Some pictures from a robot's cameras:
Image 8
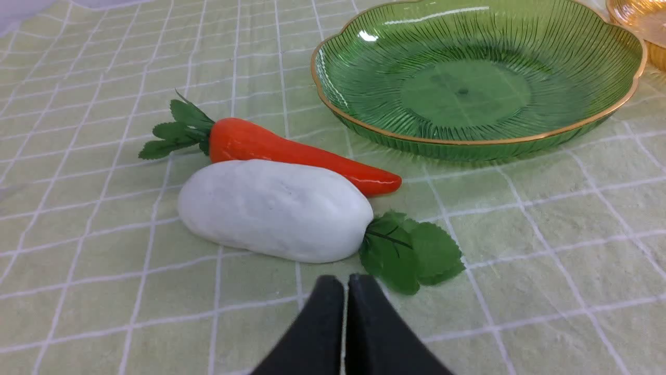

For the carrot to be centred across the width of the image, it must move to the right.
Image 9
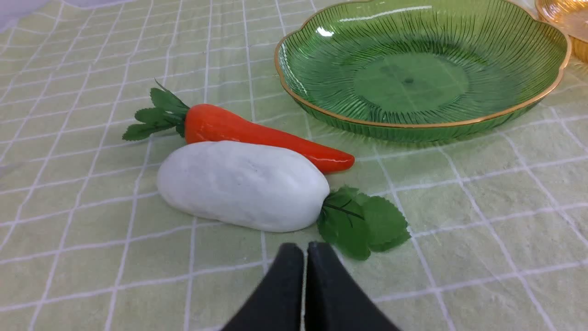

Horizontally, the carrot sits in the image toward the left.
